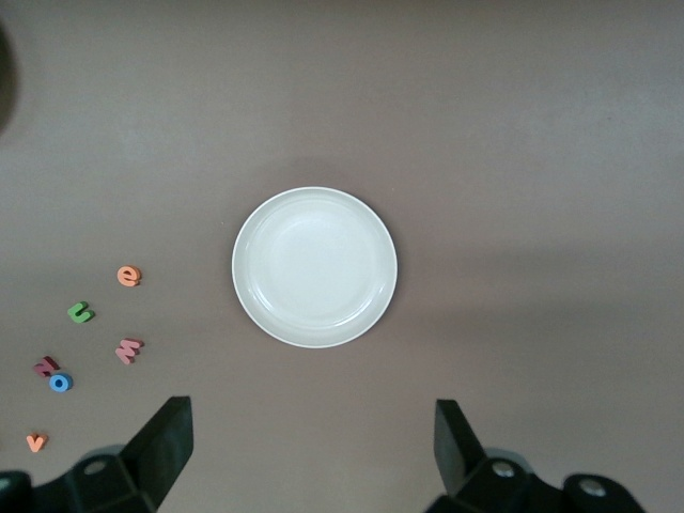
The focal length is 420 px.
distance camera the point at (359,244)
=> 50.8 centimetres.
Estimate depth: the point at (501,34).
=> 46.6 centimetres.
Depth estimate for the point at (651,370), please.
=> 53.4 centimetres.
